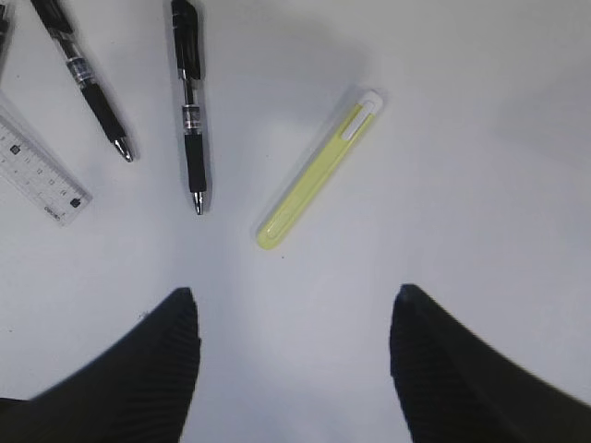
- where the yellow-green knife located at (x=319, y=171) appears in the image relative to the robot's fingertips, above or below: above
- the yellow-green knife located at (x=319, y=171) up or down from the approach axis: down
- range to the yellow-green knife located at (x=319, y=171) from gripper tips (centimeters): 19.0
